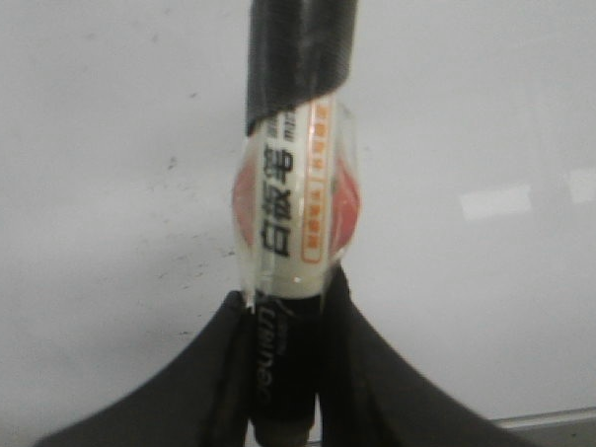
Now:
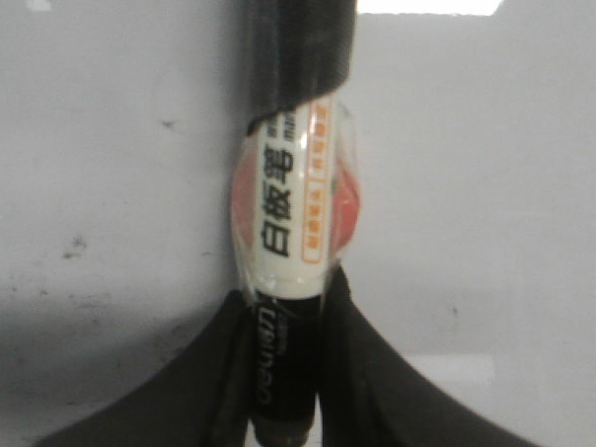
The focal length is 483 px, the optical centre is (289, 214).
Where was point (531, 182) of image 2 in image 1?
[392, 67]
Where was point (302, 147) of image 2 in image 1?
moved
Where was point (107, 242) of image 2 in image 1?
[186, 155]
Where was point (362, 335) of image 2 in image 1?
on the gripper
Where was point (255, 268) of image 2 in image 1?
moved
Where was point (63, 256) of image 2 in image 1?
[169, 166]
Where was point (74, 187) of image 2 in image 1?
[163, 132]
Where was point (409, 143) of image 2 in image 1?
hidden
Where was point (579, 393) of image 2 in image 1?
[466, 176]
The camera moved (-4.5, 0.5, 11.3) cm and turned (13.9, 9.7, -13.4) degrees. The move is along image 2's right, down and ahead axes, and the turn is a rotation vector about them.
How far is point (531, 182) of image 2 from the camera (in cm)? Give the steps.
In image 1: (392, 67)
Lens distortion: small
With the camera's turn undone = (392, 67) rotated by (-13.9, -9.7, 13.4) degrees = (323, 206)
Shift in x = 323 - 531 = -208 px
Pixels from centre = 323 - 289 = 34 px
Depth = (focal length * move right - pixels from centre * move ahead) / shift = (483 * (-4.5) - 34 * 11.3) / (-208) = (-2173.5 - 384.2) / (-208) = -2557.7 / (-208) = 12.3 cm
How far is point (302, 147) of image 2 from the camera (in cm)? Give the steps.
In image 1: it moved, so can't triangulate
Depth: about 9.4 cm
